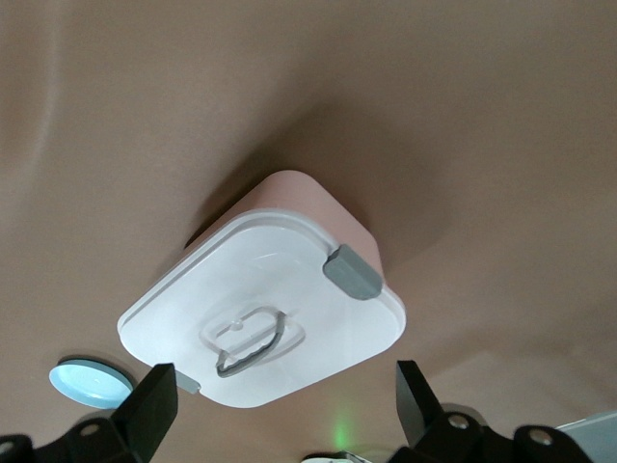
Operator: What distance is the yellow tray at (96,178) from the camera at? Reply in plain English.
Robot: I can't find the yellow tray in this picture.
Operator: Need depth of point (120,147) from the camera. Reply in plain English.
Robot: 0.475 meters.
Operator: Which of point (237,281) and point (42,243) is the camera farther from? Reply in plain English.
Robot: That would be point (42,243).
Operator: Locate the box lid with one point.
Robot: (289,289)
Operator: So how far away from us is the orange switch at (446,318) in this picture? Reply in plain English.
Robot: This photo doesn't show any orange switch.
